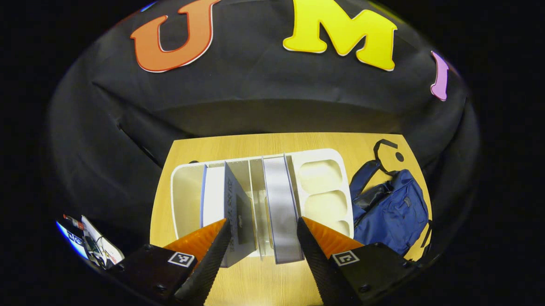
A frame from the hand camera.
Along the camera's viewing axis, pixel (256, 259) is 0.282 m out.
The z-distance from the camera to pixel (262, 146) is 0.511 m.
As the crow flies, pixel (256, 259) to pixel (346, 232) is 0.236 m.
